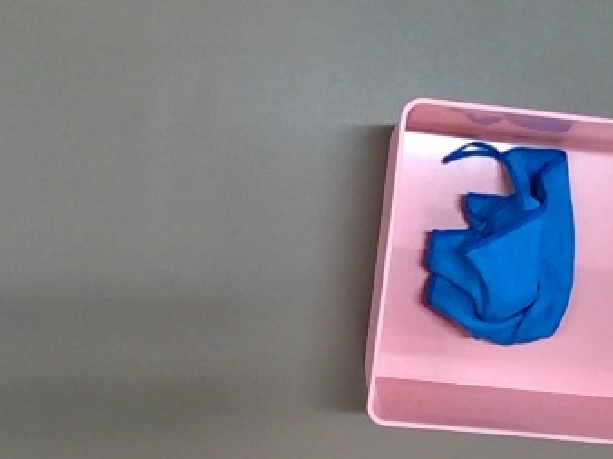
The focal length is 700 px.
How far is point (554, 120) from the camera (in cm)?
50.6
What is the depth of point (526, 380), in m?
0.63
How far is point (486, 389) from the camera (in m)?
0.63
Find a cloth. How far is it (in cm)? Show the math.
Pixel: (503, 273)
Opposite edges: (493, 339), (511, 149)
Span in the image = sqrt((511 - 493)^2 + (339 - 149)^2) = 191 px
True span: about 16.0 cm
Depth = focal length * true span / span in the image = 700 * 16.0 / 191 = 58.6 cm
